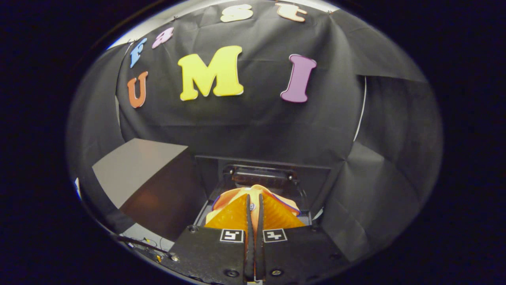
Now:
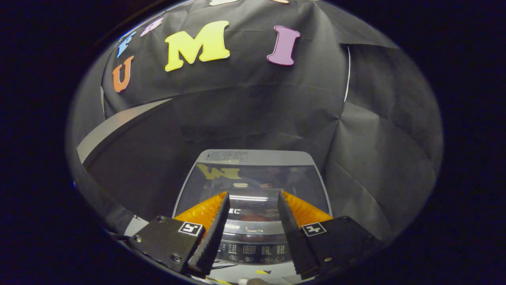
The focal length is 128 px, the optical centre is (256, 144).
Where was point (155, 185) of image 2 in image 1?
[173, 216]
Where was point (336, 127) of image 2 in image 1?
[341, 168]
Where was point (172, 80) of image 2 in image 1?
[187, 110]
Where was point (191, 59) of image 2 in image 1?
[205, 91]
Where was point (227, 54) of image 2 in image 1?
[241, 91]
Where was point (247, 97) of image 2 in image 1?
[259, 134]
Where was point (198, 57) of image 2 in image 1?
[212, 91]
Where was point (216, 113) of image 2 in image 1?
[229, 146]
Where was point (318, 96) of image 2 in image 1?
[328, 136]
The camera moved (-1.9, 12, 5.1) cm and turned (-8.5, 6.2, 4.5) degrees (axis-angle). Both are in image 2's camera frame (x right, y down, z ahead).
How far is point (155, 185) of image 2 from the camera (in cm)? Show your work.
In image 1: (173, 216)
Lens distortion: too large to triangulate
Depth by eye ≈ 21.5 cm
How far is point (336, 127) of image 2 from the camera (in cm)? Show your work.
In image 1: (341, 168)
Lens distortion: too large to triangulate
Depth by eye ≈ 58.0 cm
